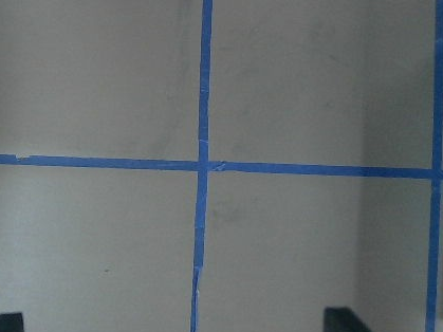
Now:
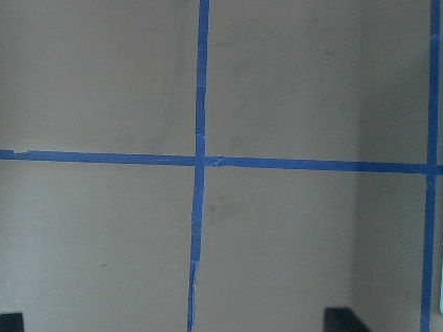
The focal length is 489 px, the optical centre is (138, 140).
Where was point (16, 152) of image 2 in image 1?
[18, 157]
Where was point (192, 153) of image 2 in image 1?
[196, 158]
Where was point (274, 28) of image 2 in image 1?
[277, 32]
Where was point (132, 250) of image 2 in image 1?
[135, 255]
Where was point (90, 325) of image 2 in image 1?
[92, 331]
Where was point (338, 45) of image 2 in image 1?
[342, 50]
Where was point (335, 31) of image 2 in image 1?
[339, 35]
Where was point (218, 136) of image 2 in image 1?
[221, 141]
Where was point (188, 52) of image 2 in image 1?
[191, 56]
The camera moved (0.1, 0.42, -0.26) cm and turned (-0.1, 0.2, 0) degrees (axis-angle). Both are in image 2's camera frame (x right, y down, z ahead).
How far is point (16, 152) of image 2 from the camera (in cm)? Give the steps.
In image 1: (18, 157)
Lens distortion: small
With the camera's turn undone = (18, 157) rotated by (0.1, -0.2, 0) degrees = (16, 156)
Shift in y = 156 - 152 = 4 px, too small to triangulate
Depth ≈ 50.1 cm
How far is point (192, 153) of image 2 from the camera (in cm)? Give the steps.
In image 1: (196, 158)
Lens distortion: small
With the camera's turn undone = (196, 158) rotated by (0.1, -0.2, 0) degrees = (194, 157)
Shift in y = 157 - 153 = 4 px, too small to triangulate
Depth ≈ 50.1 cm
